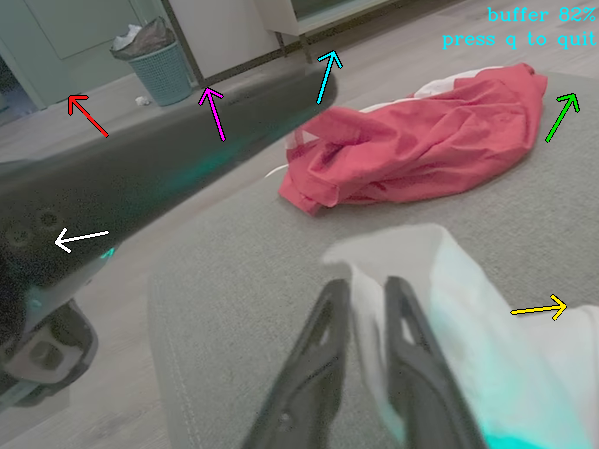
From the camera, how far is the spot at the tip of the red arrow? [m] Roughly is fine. I'd estimate 2.8 m.
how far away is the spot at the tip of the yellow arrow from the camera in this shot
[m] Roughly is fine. Approximately 0.2 m.
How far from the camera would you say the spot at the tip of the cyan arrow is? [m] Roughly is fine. Somewhere near 2.2 m.
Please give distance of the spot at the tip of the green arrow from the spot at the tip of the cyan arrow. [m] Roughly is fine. Around 1.9 m, point to point.
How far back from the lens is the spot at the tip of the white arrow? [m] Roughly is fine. The camera is 0.1 m from the spot at the tip of the white arrow.
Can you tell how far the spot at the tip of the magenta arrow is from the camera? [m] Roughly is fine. That's 2.3 m.
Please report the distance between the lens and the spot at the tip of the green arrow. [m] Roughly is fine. 0.4 m from the camera.
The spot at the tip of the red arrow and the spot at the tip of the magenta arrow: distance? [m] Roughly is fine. approx 1.0 m
